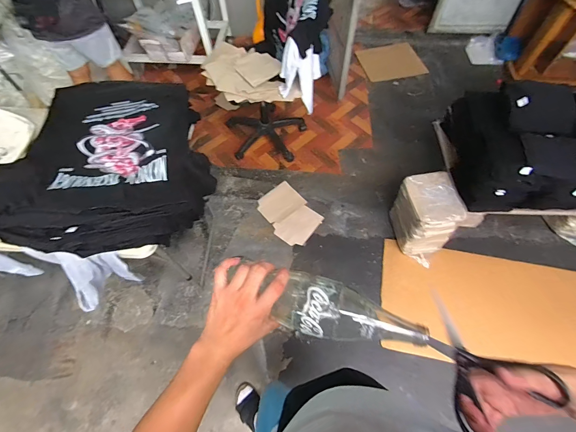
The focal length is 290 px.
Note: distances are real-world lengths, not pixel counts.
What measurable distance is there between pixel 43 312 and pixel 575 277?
9.626ft

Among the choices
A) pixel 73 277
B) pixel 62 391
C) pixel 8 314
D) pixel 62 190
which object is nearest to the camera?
pixel 62 190

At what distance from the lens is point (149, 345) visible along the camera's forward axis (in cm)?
151.5

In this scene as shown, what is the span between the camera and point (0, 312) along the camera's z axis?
1.595 meters

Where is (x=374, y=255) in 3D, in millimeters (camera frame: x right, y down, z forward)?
(512, 234, 1727)

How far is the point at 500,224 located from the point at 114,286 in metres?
2.325

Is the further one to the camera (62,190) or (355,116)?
(355,116)

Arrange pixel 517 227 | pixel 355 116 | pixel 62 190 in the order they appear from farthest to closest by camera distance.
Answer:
pixel 355 116 → pixel 517 227 → pixel 62 190

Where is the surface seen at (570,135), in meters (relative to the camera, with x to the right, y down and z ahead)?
(1.341, -0.381, 1.387)

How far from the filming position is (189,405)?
0.339 metres

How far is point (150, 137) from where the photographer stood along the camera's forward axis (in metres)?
1.015

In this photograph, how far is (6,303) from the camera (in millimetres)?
1610

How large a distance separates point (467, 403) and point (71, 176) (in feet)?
3.559

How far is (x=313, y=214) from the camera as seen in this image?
6.097 ft

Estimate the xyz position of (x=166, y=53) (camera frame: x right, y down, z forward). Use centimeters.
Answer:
(-97.8, -131.1, 235.8)

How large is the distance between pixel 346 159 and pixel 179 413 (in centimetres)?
198.5

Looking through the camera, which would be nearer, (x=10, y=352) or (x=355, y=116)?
(x=10, y=352)

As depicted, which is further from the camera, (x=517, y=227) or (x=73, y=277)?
(x=517, y=227)

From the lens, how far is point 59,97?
1.116 meters

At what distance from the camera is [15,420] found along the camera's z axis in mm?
1365

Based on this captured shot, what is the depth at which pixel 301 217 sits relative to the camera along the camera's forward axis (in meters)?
1.850

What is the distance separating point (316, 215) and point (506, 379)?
5.126 feet

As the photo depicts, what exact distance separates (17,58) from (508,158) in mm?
3064
